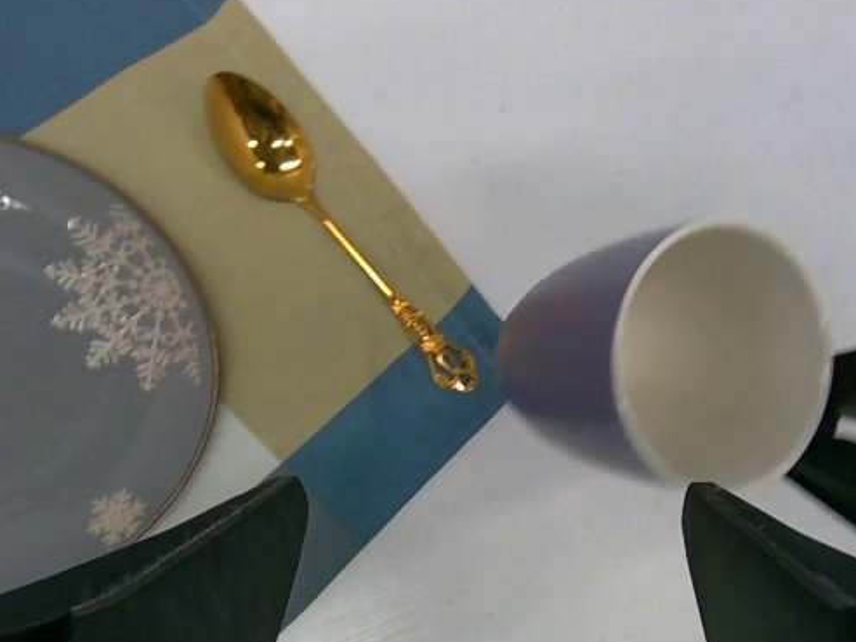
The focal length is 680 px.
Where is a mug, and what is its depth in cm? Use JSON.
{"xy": [671, 356], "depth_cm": 25.6}
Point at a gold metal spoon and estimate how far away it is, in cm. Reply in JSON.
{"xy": [266, 148], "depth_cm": 33.5}
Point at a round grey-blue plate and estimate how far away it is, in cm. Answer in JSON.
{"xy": [92, 342], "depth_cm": 32.0}
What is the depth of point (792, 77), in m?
0.495
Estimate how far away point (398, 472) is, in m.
0.375
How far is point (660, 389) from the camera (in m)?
0.258
